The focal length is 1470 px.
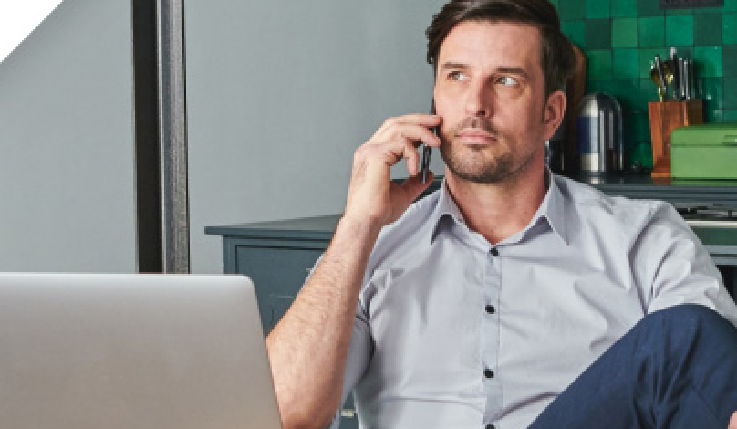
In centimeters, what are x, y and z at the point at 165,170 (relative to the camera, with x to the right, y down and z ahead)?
(-54, -11, 388)

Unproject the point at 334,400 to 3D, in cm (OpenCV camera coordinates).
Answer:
(-4, 24, 191)

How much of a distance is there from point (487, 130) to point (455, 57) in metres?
0.12

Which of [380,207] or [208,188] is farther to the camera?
[208,188]

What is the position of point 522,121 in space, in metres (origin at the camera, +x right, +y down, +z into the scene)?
(0.22, -0.13, 2.11)

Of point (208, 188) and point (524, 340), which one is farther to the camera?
point (208, 188)

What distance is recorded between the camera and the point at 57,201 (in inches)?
145

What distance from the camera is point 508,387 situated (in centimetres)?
202

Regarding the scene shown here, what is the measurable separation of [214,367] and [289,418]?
0.61m

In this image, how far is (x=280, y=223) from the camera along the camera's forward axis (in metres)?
3.55

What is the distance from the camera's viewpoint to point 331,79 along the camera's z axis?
4433mm

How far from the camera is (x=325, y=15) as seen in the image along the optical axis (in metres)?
4.41

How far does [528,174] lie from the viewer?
2.13m

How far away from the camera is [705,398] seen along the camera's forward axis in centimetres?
149

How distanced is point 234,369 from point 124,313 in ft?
0.35

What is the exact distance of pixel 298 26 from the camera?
4.30 meters

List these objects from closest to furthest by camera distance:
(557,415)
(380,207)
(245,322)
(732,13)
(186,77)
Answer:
(245,322) → (557,415) → (380,207) → (186,77) → (732,13)

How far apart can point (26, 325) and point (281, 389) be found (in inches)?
24.5

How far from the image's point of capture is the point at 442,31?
215 cm

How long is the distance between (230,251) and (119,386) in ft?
7.19

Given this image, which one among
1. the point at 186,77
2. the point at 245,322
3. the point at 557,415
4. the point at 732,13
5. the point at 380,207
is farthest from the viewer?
the point at 732,13

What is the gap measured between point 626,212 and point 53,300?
1.03 meters
